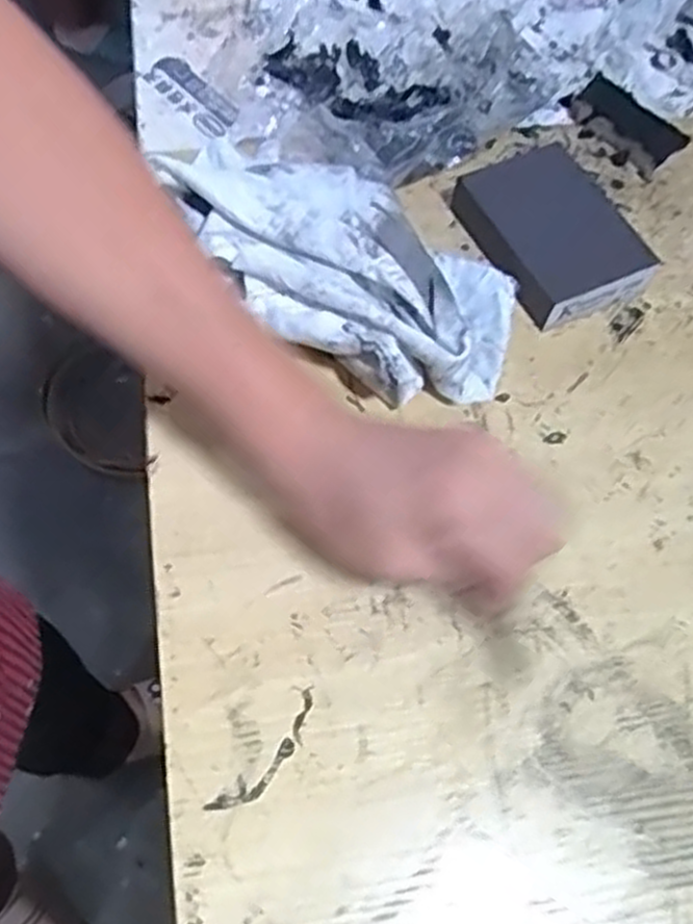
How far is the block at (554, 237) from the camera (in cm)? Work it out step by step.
Edges: (499, 162), (606, 306)
True size ≈ 10.1 cm
Apparent size = √((606 - 499)² + (306 - 162)²) = 179 px
Focal length ≈ 820 px
Distance = focal length · true size / apparent size = 820 · 10.1 / 179 = 46.3 cm
